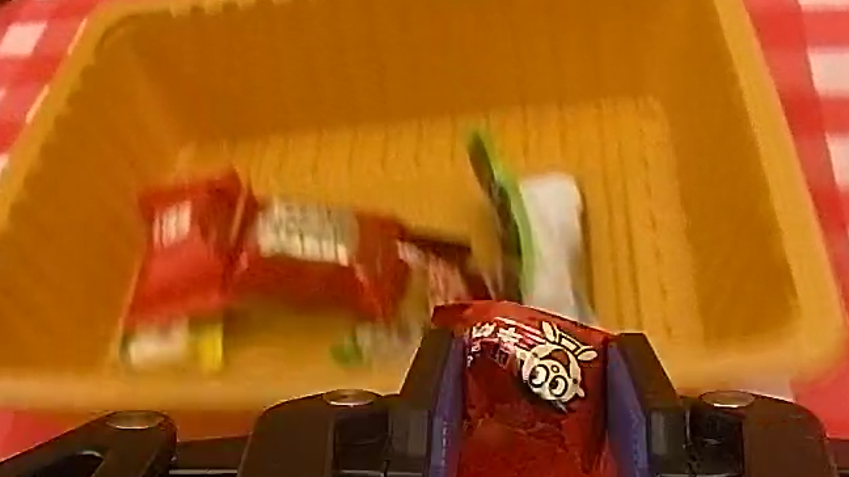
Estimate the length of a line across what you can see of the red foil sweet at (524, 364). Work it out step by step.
Physical span ≈ 1.7 cm
Opposite edges: (504, 425), (542, 312)
Apparent span = √((542 - 504)² + (425 - 312)²) = 119 px
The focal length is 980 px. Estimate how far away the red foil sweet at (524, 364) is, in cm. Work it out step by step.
Distance = focal length × physical span / apparent span = 980 × 1.7 / 119 = 14.0 cm
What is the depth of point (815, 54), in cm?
42.6
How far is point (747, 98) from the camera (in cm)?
31.1
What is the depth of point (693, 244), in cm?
34.8
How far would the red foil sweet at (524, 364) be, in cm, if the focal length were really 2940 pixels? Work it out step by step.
Distance = focal length × physical span / apparent span = 2940 × 1.7 / 119 = 42.0 cm
